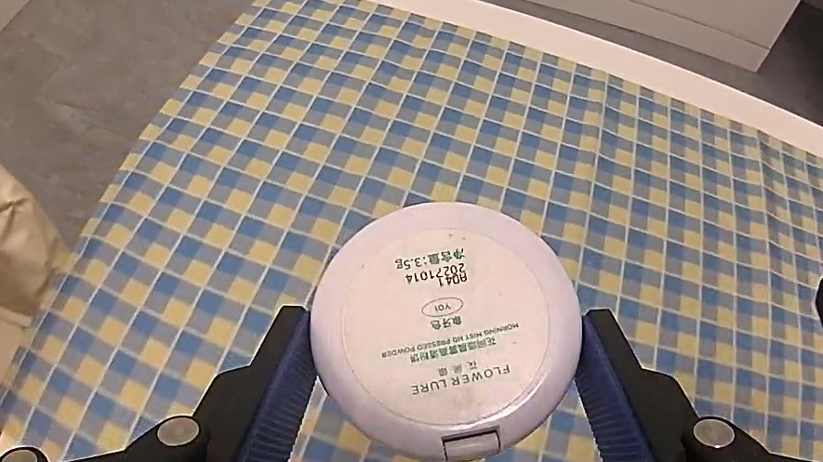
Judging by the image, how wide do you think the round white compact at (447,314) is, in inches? 2.2in, roughly.
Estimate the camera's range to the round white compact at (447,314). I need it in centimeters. Close to 11.3cm.
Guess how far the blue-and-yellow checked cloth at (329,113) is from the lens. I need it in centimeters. Maybe 39.6cm.
